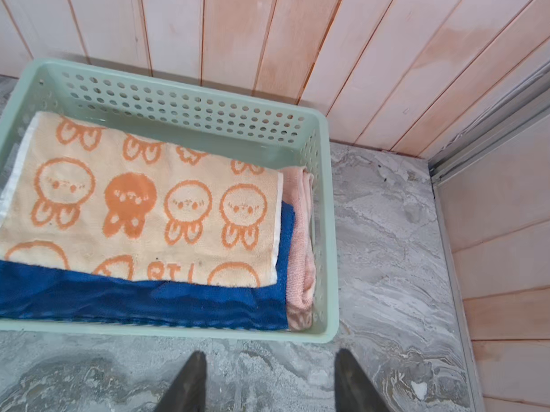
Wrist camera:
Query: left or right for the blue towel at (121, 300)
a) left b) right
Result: a
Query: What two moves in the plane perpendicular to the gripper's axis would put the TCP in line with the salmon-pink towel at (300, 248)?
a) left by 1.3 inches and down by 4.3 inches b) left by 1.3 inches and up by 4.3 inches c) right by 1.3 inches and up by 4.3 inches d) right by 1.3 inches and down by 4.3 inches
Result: d
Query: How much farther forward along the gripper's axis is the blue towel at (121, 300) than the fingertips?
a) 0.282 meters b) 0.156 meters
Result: b
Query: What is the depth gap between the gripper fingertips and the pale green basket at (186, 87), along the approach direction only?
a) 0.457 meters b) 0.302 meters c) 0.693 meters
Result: b
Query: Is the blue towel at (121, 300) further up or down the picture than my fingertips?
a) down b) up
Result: b
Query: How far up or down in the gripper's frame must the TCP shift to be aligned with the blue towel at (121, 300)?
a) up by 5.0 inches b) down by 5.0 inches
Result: b
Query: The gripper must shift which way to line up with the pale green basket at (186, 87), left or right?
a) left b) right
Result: a
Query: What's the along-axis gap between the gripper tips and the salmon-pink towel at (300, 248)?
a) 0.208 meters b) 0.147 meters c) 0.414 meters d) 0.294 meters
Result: a
